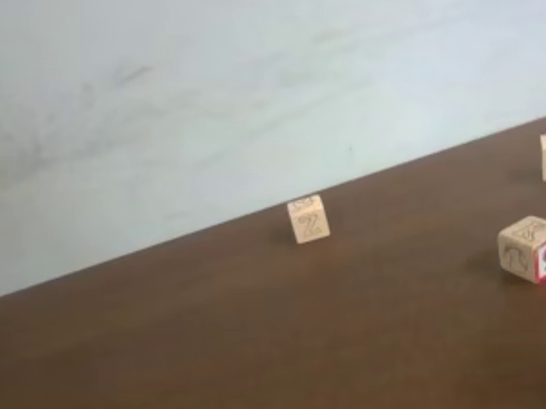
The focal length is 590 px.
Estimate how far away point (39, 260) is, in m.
0.639
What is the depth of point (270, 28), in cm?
54.4
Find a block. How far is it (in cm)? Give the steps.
Pixel: (534, 244)
Opposite edges: (526, 276), (543, 220)
Size in pixels = √((543 - 526)² + (276 - 220)²) = 59 px
Physical size ≈ 3.7 cm
Depth = focal length · physical size / size in pixels = 590 · 3.7 / 59 = 37.0 cm
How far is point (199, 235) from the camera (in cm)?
60.5
